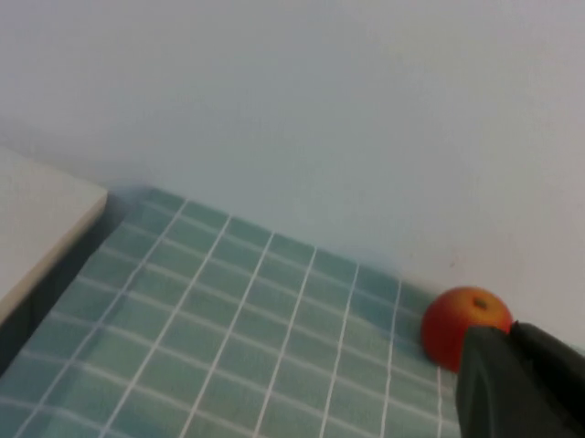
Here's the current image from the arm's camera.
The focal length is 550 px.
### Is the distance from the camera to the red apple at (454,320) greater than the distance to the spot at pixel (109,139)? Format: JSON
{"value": false}

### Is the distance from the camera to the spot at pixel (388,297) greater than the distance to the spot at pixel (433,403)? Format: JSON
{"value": true}

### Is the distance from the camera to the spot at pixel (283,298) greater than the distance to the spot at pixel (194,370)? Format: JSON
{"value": true}

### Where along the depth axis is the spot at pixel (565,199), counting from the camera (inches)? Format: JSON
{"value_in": 20.9}

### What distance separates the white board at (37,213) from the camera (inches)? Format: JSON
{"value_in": 20.6}

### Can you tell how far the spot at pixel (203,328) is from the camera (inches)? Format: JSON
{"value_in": 18.7}

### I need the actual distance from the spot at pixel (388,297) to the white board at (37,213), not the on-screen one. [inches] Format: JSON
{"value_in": 14.0}

